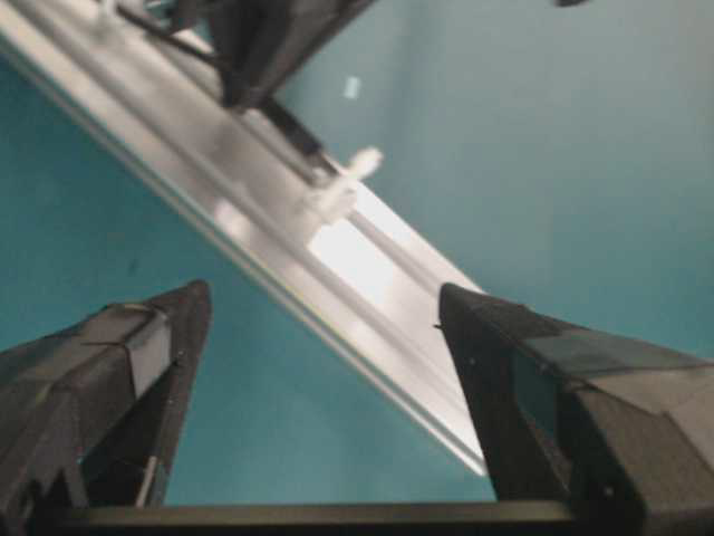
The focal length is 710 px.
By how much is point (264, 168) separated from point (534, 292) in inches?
5.81

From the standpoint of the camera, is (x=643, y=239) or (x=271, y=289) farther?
(x=643, y=239)

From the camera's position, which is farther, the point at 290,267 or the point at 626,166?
the point at 626,166

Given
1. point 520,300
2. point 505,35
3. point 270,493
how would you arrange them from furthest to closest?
point 505,35 > point 520,300 > point 270,493

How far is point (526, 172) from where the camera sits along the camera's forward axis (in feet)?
1.218

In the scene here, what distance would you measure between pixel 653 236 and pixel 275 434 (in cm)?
22.8

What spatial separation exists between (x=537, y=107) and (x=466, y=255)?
98mm

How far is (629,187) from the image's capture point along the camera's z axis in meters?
0.386

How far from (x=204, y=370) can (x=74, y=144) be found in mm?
115

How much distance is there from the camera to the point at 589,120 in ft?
1.283

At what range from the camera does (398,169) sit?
35.3 cm

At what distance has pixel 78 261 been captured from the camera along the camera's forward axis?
30.1 centimetres

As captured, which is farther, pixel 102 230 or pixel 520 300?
pixel 520 300

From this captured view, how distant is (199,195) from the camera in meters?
0.297

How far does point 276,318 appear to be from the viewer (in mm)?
317

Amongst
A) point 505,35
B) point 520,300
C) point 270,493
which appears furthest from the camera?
point 505,35

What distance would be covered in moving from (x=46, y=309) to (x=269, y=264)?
0.306 ft

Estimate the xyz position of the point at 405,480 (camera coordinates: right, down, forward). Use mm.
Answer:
(27, 95, 311)

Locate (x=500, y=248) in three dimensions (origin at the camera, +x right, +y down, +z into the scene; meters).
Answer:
(0.078, -0.007, 0.355)

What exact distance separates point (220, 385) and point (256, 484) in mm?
43

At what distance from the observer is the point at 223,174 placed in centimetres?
30.3

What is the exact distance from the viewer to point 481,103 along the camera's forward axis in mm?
376

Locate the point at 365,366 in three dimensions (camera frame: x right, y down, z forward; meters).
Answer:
(0.010, 0.046, 0.315)
